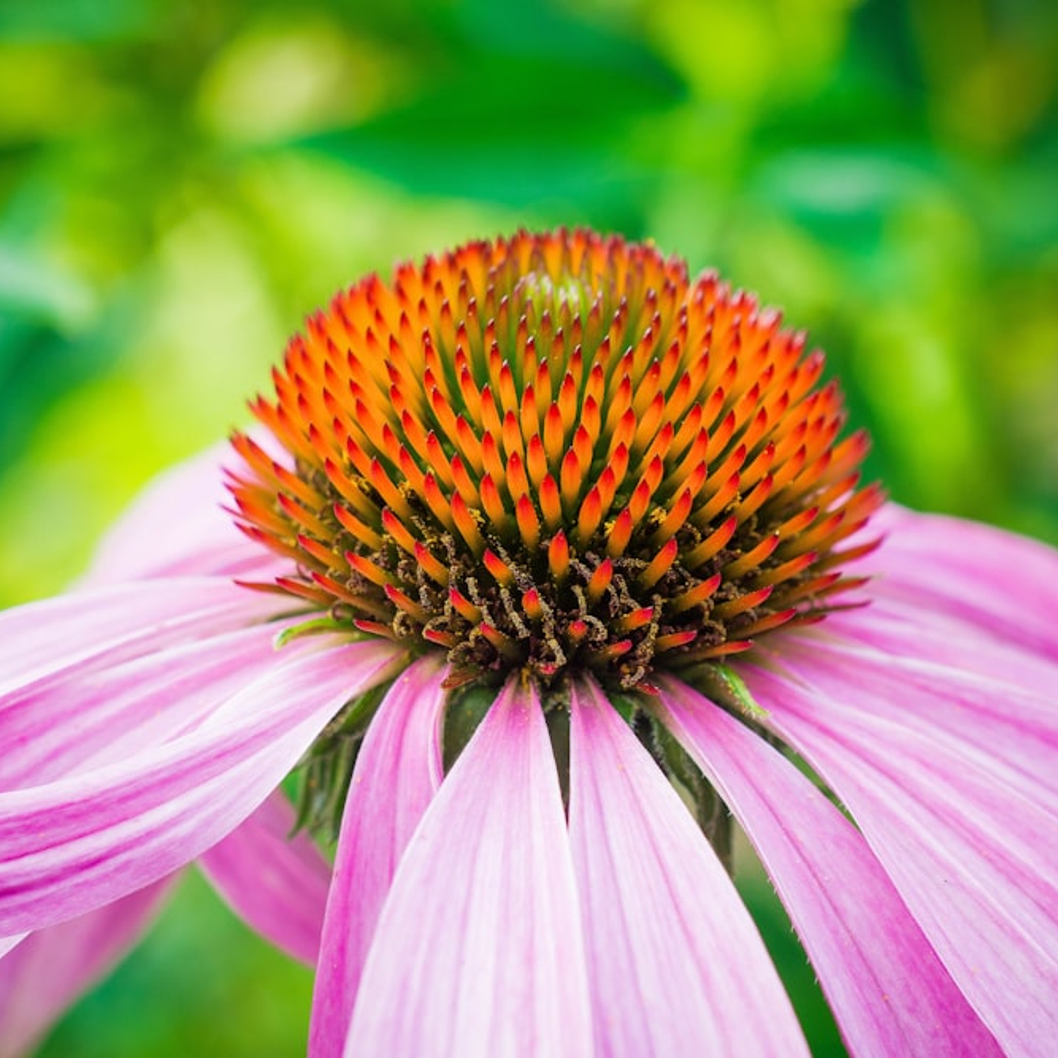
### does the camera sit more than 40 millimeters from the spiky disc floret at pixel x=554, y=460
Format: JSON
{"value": true}

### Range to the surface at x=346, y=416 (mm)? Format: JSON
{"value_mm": 84}

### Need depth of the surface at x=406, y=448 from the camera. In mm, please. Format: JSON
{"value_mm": 82}

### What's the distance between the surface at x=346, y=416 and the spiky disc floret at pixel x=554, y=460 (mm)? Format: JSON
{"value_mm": 12}

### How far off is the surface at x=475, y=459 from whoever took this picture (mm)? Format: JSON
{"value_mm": 80}

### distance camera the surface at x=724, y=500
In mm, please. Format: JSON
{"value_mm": 80}

